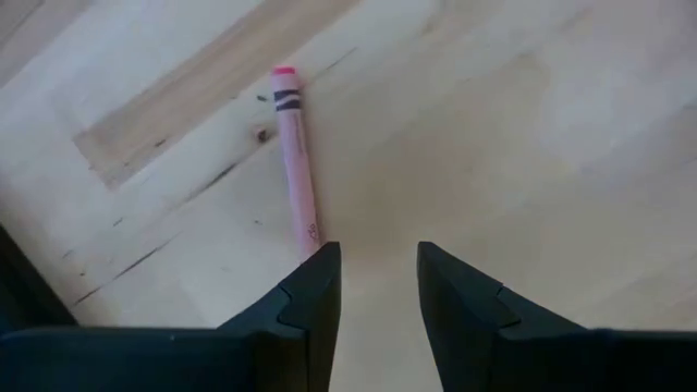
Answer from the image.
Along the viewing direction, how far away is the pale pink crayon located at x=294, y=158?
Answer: ~13 cm.
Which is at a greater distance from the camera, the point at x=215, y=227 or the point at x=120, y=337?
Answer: The point at x=215, y=227.
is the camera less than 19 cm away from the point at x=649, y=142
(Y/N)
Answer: Y.
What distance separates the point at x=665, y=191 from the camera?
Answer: ~12 cm.
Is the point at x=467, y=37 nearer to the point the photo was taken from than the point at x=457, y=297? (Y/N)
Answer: N.
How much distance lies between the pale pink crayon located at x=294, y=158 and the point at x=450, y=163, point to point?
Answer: ~5 cm.
